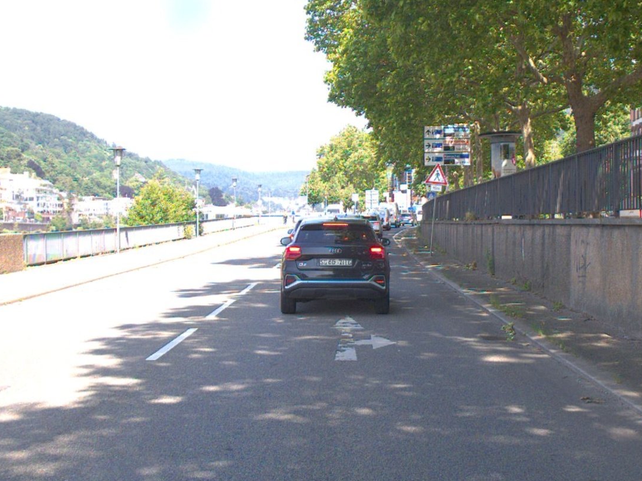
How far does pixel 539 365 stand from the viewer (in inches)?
389

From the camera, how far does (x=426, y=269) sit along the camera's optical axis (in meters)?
27.1

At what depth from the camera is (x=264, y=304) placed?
1664 cm

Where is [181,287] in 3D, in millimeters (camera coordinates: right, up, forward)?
(-3086, -988, 21375)

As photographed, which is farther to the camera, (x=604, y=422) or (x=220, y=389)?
(x=220, y=389)

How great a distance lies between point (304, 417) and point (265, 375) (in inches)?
74.3

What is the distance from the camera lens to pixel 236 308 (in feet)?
52.9

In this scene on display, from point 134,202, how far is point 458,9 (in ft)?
112

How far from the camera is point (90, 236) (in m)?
37.1

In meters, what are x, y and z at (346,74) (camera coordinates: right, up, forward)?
(1.04, 6.34, 38.16)

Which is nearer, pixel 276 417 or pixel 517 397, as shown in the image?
pixel 276 417

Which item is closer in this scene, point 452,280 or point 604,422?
point 604,422

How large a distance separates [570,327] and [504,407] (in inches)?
203

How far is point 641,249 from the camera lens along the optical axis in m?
11.6

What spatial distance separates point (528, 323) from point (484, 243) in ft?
39.7

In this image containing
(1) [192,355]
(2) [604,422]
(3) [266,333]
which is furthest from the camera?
(3) [266,333]

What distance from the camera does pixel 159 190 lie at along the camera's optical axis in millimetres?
56767

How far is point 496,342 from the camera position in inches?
462

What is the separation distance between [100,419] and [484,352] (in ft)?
16.8

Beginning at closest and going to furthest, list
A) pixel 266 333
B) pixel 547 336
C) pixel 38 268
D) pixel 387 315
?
pixel 547 336 → pixel 266 333 → pixel 387 315 → pixel 38 268

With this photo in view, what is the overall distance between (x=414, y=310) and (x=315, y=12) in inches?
1016

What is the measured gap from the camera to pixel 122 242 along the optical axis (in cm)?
4263

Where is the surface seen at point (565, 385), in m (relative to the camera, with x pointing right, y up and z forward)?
(2.25, -1.27, 8.74)
